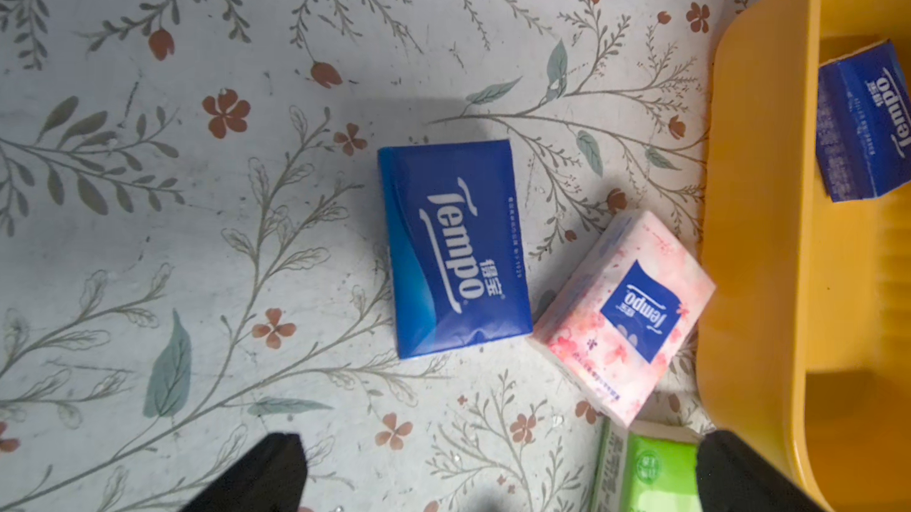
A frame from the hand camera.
If the pink packet seen at (621, 318) and the dark blue Tempo packet seen at (463, 305) swapped places, which one would move leftward in the picture, the dark blue Tempo packet seen at (463, 305) or the pink packet seen at (621, 318)?
Answer:
the pink packet
Would a gripper nudging the pink packet seen at (621, 318) straight to the image's vertical midline push it right or left?
Answer:
left
